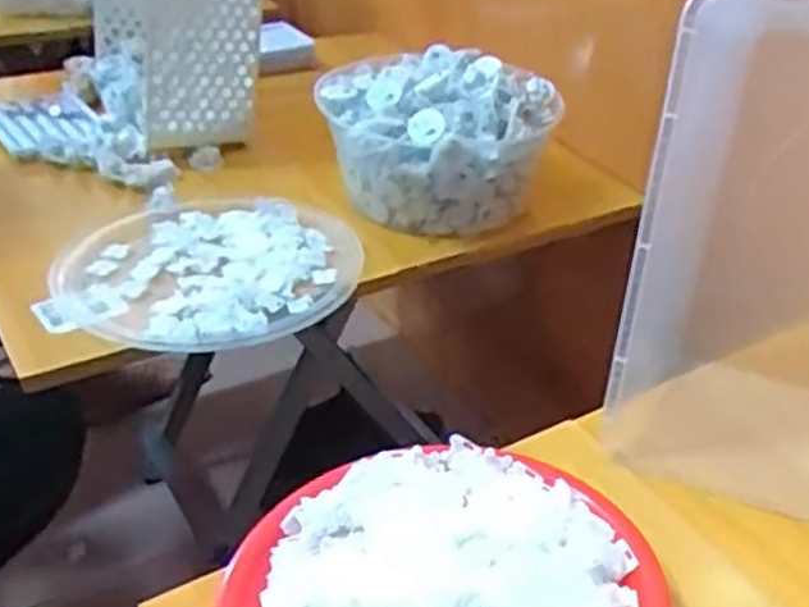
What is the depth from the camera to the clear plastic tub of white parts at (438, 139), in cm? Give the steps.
Opposite edges: (316, 105), (564, 105)
Actual span across the view ≈ 23.9 cm
Apparent span = 564 - 316 = 248 px
Focal length ≈ 890 px
Depth = focal length * actual span / apparent span = 890 * 23.9 / 248 = 85.8 cm
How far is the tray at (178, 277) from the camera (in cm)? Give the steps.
Opposite edges: (34, 306), (359, 279)
Actual span across the view ≈ 27.0 cm
Apparent span = sqrt((359 - 34)^2 + (306 - 279)^2) = 326 px
Depth = focal length * actual span / apparent span = 890 * 27.0 / 326 = 73.7 cm
